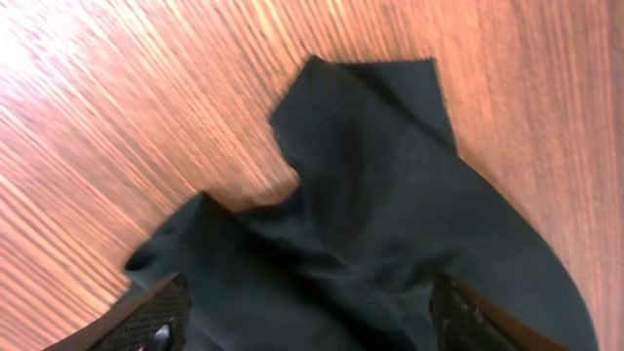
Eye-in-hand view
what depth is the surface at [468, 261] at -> Approximately 18.4 cm.
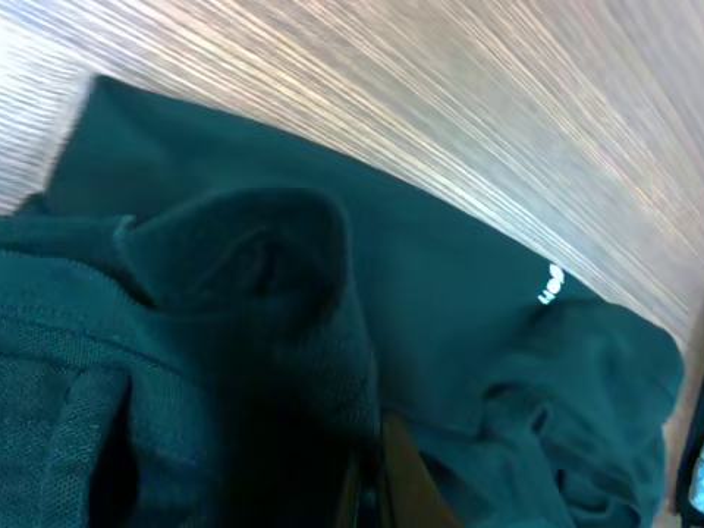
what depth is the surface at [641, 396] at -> Approximately 27.8 cm.
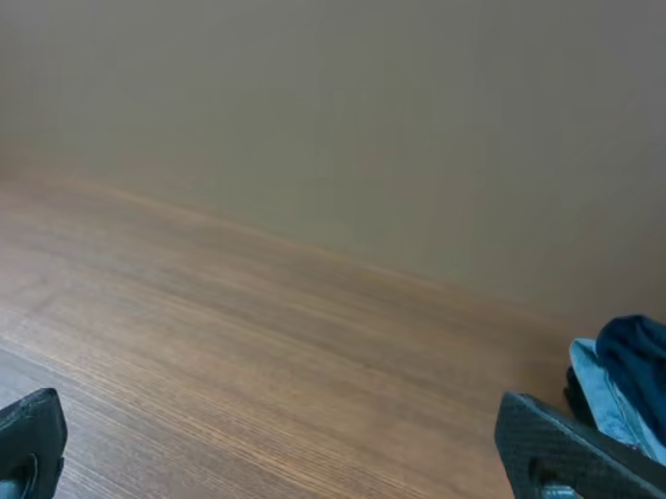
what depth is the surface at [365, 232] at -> Approximately 63.9 cm.
